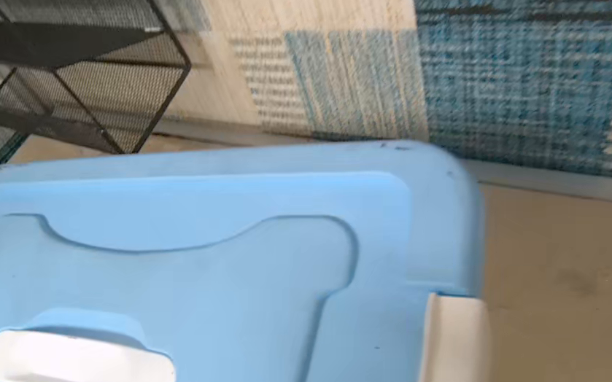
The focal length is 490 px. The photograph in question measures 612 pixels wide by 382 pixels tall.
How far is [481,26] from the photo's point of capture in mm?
383

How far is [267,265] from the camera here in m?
0.208

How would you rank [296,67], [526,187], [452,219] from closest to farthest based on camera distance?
[452,219]
[526,187]
[296,67]

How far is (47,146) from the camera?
0.698m

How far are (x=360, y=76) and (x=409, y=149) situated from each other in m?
0.258

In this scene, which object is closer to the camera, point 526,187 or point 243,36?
point 526,187

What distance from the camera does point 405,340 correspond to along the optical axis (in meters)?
0.167

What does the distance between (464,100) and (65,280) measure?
33.8cm

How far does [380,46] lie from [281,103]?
0.140 m

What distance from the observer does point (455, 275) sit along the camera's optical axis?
0.177 metres

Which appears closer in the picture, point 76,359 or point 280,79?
point 76,359

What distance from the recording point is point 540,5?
354 millimetres

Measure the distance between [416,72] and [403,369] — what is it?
1.045ft

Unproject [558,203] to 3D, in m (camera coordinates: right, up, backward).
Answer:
(0.193, -0.011, -0.390)

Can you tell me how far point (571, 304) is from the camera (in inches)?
13.27

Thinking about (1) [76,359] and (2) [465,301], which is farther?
(1) [76,359]

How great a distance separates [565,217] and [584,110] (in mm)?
77

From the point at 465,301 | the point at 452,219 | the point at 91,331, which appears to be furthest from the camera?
the point at 91,331

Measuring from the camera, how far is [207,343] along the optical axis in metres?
0.191

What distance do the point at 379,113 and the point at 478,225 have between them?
0.304 meters

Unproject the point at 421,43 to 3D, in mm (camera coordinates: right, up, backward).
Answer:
(92, 107, -416)

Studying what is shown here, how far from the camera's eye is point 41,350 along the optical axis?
214 mm

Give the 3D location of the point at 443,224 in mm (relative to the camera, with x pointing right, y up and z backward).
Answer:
(53, -13, -193)
